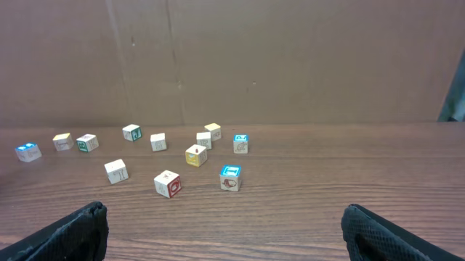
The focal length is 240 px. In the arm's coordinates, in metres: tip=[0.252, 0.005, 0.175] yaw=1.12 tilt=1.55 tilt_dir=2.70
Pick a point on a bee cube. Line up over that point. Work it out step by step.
Bee cube: pixel (229, 175)
Spot straight below the gripper: below the picture
Error right in the picture ≈ -0.011 m
Error up in the picture ≈ 0.243 m
Picture right, in the arm's axes = (cos(yaw), sin(yaw)) = (cos(1.12), sin(1.12)) = (0.436, 0.900)
Picture up, in the arm's axes = (-sin(yaw), cos(yaw)) = (-0.900, 0.436)
Move = error right × picture right + error up × picture up = -0.011 × (0.436, 0.900) + 0.243 × (-0.900, 0.436) = (-0.223, 0.096) m
New position = tip + move = (0.252, 0.005) + (-0.223, 0.096) = (0.029, 0.101) m
Length of the move = √((-0.223)² + 0.096²) = 0.243 m
Lined up already (within 0.02 m)? 0.243 ≥ 0.02, so no
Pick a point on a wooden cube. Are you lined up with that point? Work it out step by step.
Wooden cube: pixel (167, 181)
Spot straight below the gripper: below the picture
Error right in the picture ≈ -0.111 m
Error up in the picture ≈ 0.232 m
Picture right, in the arm's axes = (cos(yaw), sin(yaw)) = (cos(1.12), sin(1.12)) = (0.436, 0.900)
Picture up, in the arm's axes = (-sin(yaw), cos(yaw)) = (-0.900, 0.436)
Move = error right × picture right + error up × picture up = -0.111 × (0.436, 0.900) + 0.232 × (-0.900, 0.436) = (-0.257, 0.001) m
New position = tip + move = (0.252, 0.005) + (-0.257, 0.001) = (-0.005, 0.006) m
Length of the move = √((-0.257)² + 0.001²) = 0.257 m
Lined up (within 0.02 m)? 0.257 ≥ 0.02, so no
